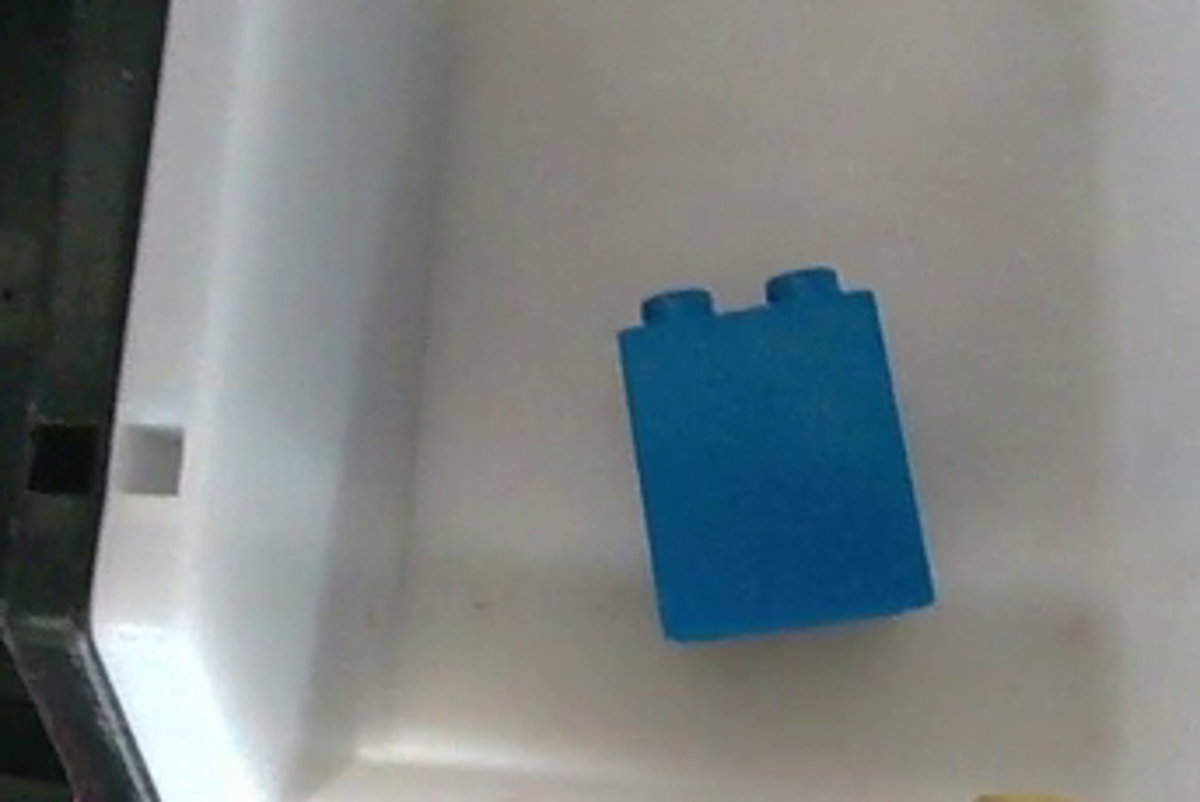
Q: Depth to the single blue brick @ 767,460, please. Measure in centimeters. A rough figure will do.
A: approx. 16 centimeters
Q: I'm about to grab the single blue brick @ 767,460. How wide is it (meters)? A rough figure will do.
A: approx. 0.03 meters
